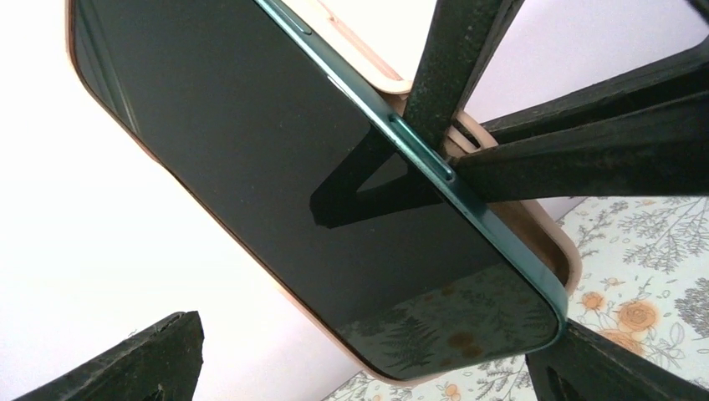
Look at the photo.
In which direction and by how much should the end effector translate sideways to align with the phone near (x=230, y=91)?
left: 0.031 m

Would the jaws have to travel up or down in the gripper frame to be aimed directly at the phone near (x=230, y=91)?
up

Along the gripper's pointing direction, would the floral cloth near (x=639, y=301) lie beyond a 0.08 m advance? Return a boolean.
true

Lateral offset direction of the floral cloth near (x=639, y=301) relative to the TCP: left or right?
right

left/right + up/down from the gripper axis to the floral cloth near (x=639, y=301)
right: 0.261 m / down: 0.156 m

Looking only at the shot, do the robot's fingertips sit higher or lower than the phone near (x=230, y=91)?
lower

